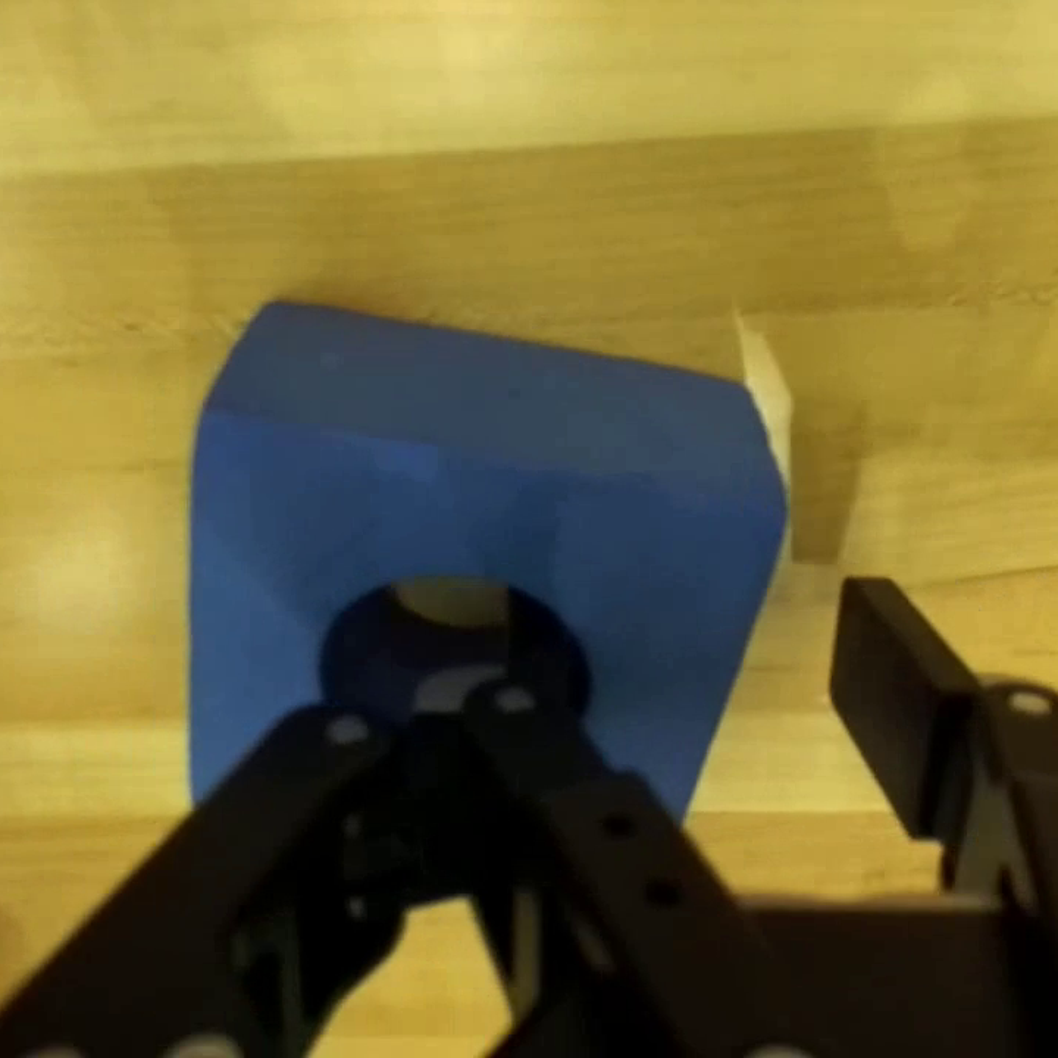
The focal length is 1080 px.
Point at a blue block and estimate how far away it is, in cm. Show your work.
Location: (487, 515)
Edges: (190, 552), (775, 564)
Span in the image = sqrt((775 - 190)**2 + (564 - 552)**2) = 585 px
Physical span ~ 7.5 cm
Depth = focal length * physical span / span in the image = 1080 * 7.5 / 585 = 13.8 cm
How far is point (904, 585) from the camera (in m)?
0.181
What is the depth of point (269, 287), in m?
0.159
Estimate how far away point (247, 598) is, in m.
0.142
